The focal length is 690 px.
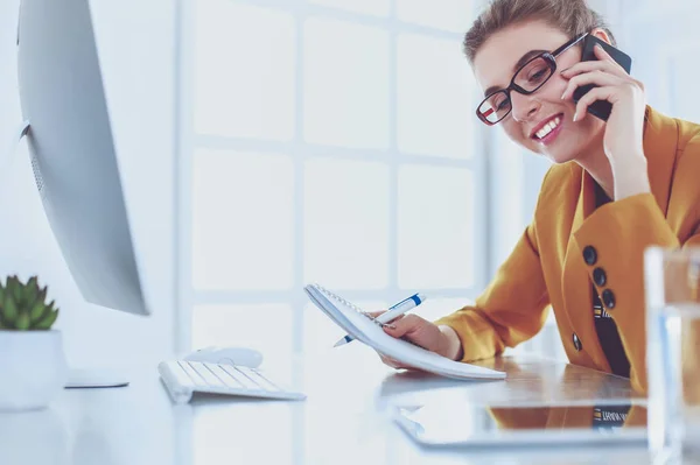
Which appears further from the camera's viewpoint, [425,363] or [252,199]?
[252,199]

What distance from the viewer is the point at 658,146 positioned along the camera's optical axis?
1.06 metres

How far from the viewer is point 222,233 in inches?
87.8

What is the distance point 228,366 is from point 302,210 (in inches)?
55.9

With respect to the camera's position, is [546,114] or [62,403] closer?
[62,403]

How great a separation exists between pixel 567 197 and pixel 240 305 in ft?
4.32

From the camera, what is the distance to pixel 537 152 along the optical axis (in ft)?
4.22

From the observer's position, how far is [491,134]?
286 cm

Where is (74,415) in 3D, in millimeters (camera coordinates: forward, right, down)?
(699, -281, 187)

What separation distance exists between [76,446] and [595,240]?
0.65 m

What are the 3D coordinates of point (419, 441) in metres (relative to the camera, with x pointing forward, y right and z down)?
(0.54, 0.05, 0.17)

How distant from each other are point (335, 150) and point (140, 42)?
79 cm

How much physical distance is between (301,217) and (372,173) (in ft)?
1.21

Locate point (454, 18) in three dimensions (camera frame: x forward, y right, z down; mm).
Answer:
(2824, 430, -885)

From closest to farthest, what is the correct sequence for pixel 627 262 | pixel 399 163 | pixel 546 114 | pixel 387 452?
pixel 387 452, pixel 627 262, pixel 546 114, pixel 399 163

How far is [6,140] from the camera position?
5.82 feet

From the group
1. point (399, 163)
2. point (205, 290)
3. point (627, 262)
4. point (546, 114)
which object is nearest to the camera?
point (627, 262)

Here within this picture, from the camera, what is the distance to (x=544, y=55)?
3.69 feet

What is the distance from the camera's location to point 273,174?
2359 mm

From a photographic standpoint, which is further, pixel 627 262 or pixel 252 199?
pixel 252 199

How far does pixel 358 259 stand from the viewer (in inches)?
100

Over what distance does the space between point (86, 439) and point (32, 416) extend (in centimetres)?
14

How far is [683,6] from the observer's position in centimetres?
252
